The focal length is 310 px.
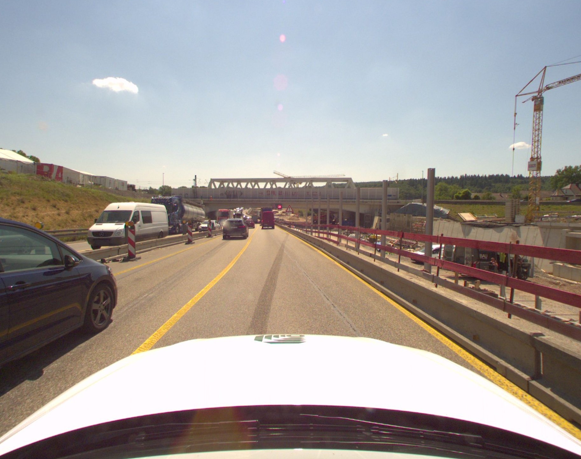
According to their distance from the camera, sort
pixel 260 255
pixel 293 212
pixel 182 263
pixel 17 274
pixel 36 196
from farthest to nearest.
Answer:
pixel 293 212
pixel 36 196
pixel 260 255
pixel 182 263
pixel 17 274

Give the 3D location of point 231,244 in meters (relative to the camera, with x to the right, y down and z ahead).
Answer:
(-3.66, 0.91, 18.80)

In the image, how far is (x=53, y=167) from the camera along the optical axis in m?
42.3

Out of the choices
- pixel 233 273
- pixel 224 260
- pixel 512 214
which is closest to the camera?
pixel 233 273

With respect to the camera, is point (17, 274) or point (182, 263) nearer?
point (17, 274)

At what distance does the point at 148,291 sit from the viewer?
21.4 ft

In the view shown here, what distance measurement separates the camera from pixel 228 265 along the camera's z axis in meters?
10.2

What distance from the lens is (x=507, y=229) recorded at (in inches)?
1470

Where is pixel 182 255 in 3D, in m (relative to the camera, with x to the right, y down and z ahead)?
(-4.78, 1.11, 13.32)

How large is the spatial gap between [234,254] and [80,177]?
60.0 metres

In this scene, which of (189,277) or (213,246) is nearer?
(189,277)

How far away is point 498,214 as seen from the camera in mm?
79748

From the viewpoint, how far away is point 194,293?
6.24 meters

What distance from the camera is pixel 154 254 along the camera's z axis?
45.5 feet

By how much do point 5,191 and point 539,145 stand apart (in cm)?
7046

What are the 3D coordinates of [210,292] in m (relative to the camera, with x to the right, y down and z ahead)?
(-1.75, 1.34, 6.65)

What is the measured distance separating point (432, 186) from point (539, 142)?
169 ft

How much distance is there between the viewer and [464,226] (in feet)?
147

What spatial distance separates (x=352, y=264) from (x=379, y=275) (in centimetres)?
232

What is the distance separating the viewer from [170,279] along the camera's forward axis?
787cm

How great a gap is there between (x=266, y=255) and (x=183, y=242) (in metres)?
9.37

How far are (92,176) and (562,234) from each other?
2984 inches

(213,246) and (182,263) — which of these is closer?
(182,263)
